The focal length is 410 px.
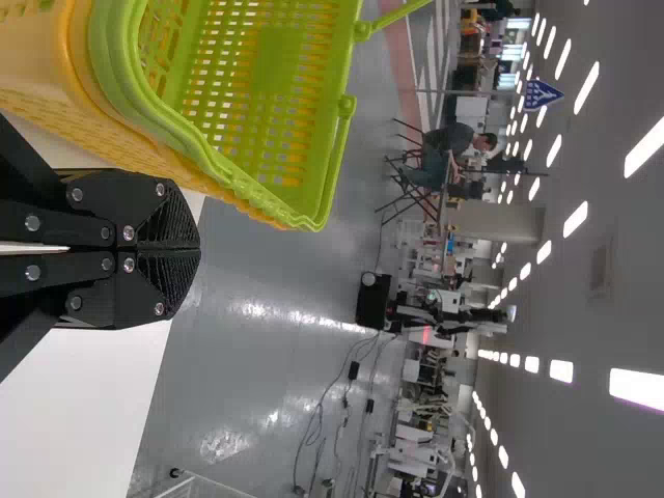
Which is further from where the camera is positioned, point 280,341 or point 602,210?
point 602,210

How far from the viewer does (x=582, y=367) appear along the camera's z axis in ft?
16.424

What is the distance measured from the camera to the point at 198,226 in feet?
5.475

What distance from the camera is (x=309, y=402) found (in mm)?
3363

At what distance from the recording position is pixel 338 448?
4.539 metres

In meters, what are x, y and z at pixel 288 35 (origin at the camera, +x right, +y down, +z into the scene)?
(-0.050, -0.224, 0.430)

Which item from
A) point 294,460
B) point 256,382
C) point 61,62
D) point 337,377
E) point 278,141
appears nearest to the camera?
point 61,62

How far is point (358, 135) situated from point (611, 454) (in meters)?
3.986

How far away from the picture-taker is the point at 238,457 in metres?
2.306

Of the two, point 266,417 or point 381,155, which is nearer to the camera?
point 266,417

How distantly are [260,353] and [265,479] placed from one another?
0.987m

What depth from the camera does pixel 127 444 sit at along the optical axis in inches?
19.04

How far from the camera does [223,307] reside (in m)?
1.944

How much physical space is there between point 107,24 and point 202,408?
2015 mm

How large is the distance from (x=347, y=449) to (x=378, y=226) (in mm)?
2746

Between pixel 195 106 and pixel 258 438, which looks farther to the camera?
pixel 258 438

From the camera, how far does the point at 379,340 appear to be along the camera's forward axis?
5.939m

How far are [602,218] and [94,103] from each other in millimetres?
6054

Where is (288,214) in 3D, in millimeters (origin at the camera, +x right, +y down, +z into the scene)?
(-37, -25, 322)

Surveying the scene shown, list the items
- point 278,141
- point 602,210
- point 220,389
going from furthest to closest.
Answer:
point 602,210, point 220,389, point 278,141

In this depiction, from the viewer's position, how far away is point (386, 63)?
435.8 cm

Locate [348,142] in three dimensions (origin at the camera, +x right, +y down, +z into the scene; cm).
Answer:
(9.6, -87.6, 343.7)

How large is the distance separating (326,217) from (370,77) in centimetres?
382.9
